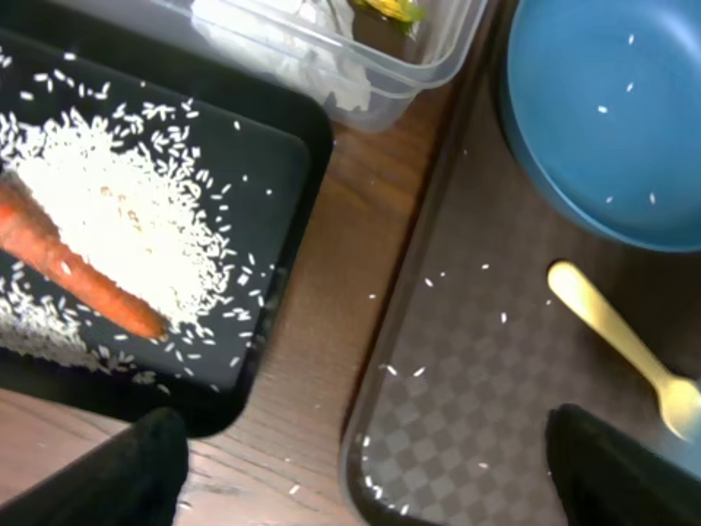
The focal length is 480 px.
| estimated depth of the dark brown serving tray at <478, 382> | 29.4 cm. |
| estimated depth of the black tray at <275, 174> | 28.8 cm. |
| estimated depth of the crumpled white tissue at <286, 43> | 22.4 cm. |
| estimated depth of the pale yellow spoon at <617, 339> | 30.4 cm. |
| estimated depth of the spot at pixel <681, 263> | 32.0 cm. |
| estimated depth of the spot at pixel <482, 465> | 29.0 cm. |
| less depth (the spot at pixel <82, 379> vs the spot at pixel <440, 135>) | The spot at pixel <82, 379>. |
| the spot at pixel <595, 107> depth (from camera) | 32.0 cm. |
